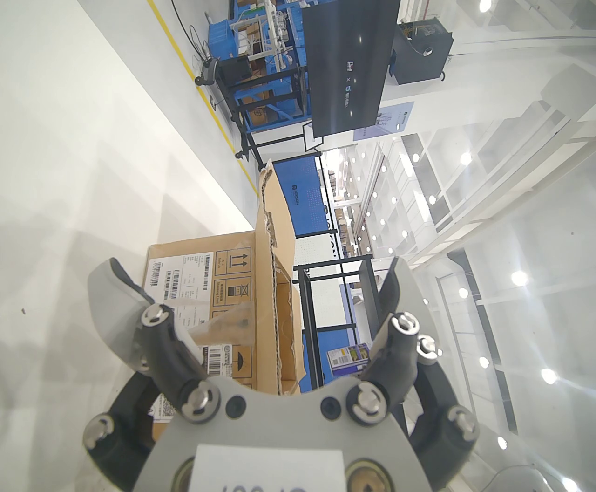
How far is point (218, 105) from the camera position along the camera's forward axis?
2387 millimetres

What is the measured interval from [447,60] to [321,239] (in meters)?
3.009

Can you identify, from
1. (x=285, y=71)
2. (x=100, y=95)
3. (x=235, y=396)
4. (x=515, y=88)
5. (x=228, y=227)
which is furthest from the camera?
(x=515, y=88)

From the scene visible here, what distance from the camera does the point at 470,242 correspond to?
4.567 metres

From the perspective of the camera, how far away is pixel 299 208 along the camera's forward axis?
11.854 feet

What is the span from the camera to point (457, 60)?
2.771 meters

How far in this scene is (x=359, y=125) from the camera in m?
2.823

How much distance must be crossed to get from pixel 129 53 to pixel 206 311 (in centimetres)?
167.1

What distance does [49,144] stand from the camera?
0.189m

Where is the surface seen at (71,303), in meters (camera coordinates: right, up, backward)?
(-0.194, -0.048, -0.193)

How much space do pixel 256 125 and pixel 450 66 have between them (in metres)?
2.755

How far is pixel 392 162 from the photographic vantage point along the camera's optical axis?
5.006 metres

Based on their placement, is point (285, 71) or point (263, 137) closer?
point (285, 71)

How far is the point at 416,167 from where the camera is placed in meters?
4.736

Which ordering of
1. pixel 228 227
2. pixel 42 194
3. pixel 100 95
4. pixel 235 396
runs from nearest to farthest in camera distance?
1. pixel 235 396
2. pixel 42 194
3. pixel 100 95
4. pixel 228 227

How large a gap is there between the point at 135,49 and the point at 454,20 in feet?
14.049

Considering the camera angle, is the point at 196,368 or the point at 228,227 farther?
the point at 228,227

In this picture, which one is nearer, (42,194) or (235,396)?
(235,396)

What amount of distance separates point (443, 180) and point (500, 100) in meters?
1.776

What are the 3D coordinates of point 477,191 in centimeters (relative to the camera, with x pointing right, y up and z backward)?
(356.2, 107.9, -394.5)

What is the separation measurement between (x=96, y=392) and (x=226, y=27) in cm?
347.9

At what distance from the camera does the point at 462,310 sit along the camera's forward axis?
4.732 meters

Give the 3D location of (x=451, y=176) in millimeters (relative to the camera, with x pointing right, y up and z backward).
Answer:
(3352, 1470, -4327)
